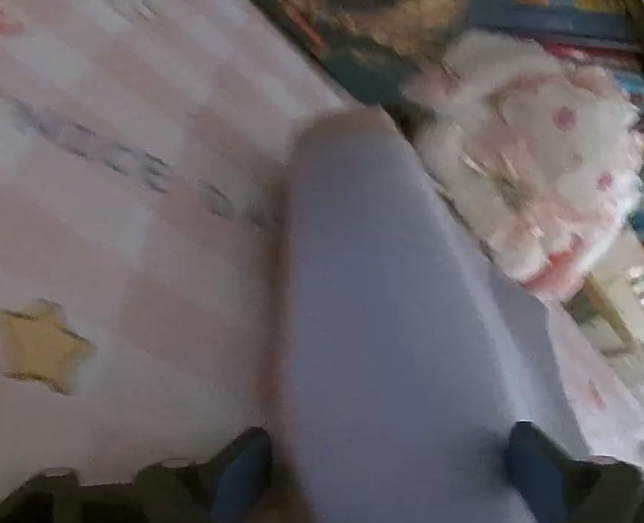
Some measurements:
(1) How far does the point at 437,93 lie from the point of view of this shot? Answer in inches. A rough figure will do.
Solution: 16
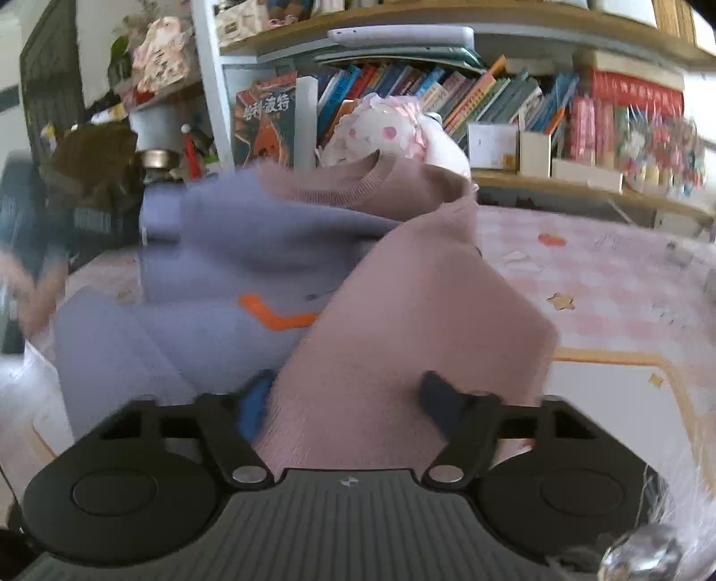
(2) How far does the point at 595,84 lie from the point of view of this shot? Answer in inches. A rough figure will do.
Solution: 14
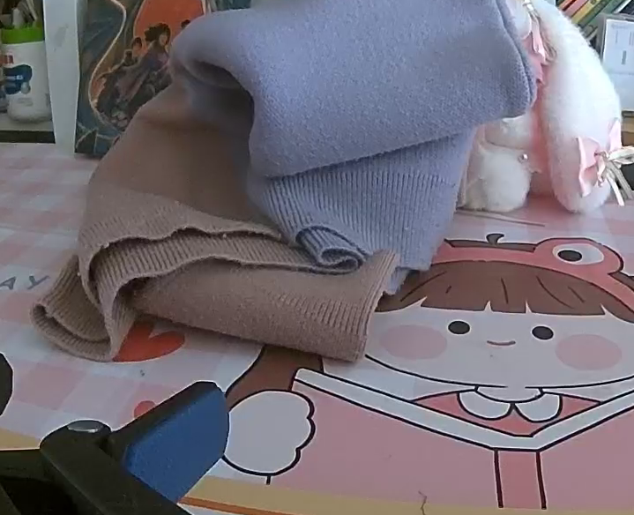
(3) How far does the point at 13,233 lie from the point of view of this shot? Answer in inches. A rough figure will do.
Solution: 15
